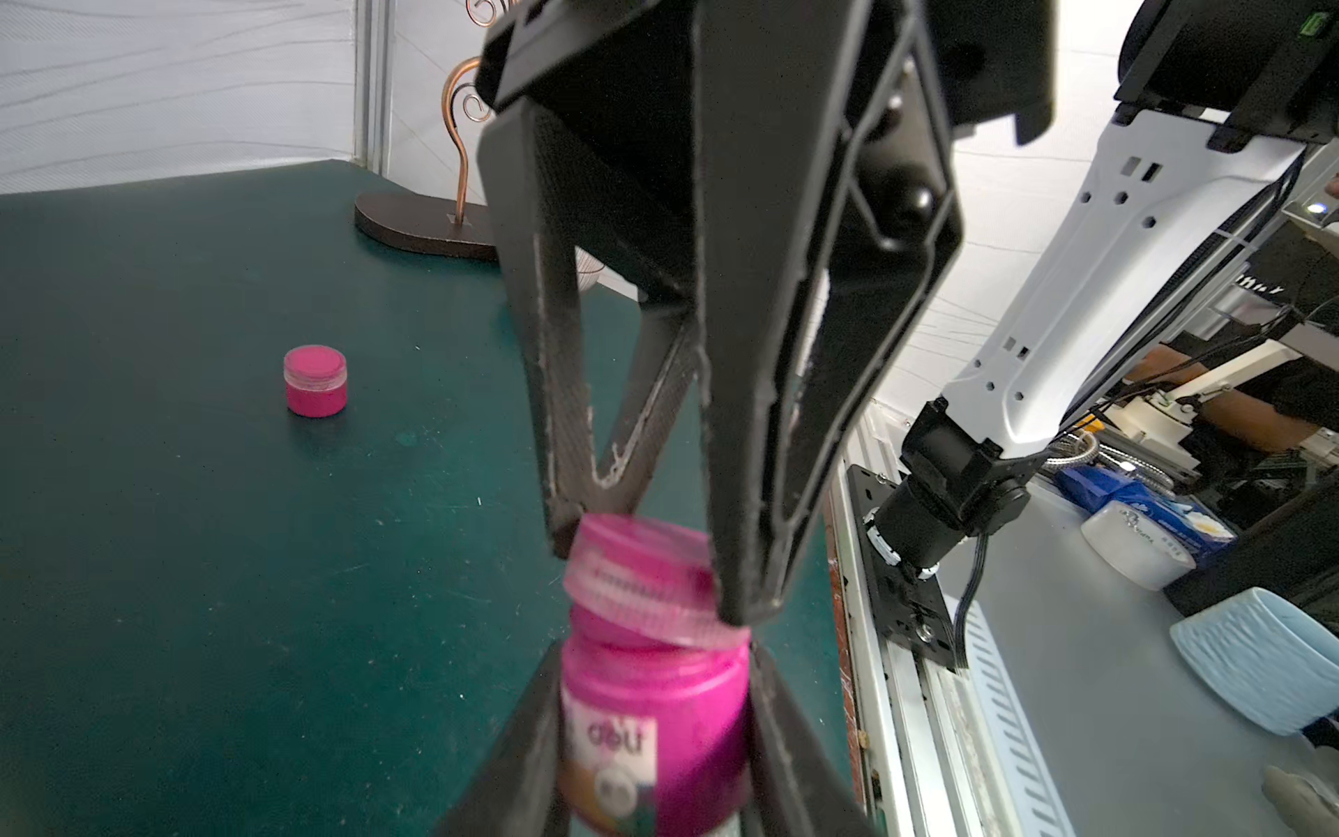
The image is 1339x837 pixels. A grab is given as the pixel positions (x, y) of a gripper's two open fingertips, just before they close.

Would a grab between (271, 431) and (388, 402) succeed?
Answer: No

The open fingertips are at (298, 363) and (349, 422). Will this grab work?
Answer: Yes

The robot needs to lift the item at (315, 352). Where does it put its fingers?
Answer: [[264, 394], [363, 393]]

